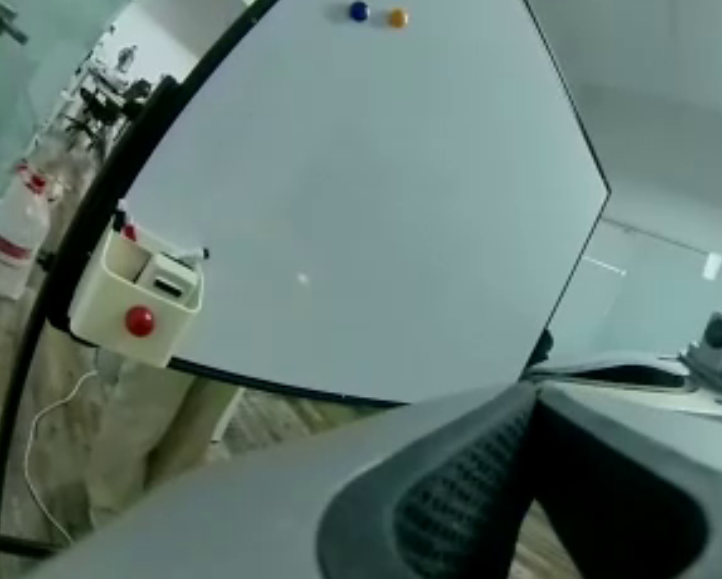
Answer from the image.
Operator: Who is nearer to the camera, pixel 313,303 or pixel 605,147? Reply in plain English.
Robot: Pixel 313,303.
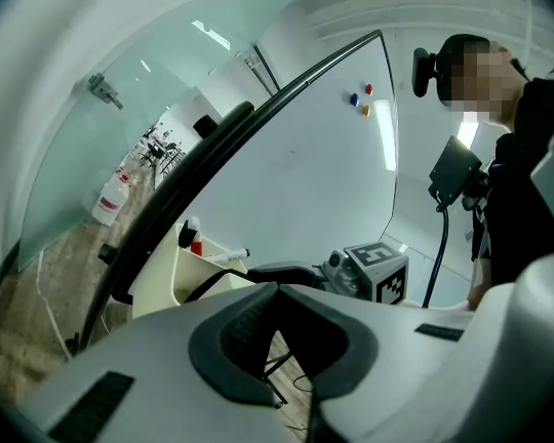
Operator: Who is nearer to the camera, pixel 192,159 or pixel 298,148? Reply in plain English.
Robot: Pixel 192,159.
